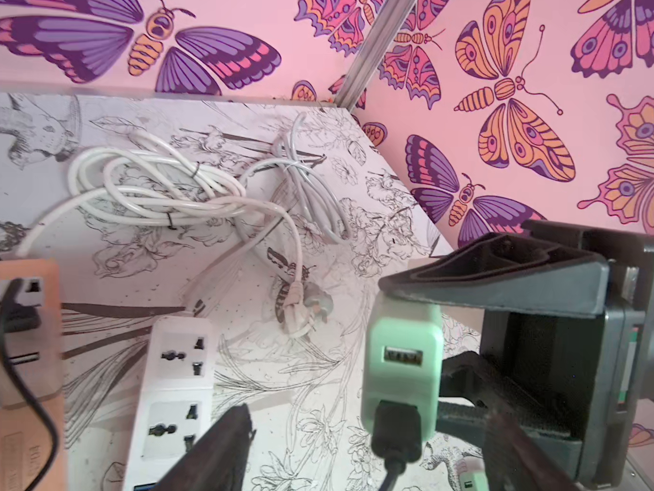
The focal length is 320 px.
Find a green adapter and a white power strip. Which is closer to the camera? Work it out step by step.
Green adapter: at (402, 359), depth ≈ 10.5 cm
White power strip: at (174, 400), depth ≈ 23.8 cm
Comparison: 10.5 < 23.8
Closer: green adapter
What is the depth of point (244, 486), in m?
0.259
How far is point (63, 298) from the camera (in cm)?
25.9
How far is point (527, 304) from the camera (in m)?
0.117
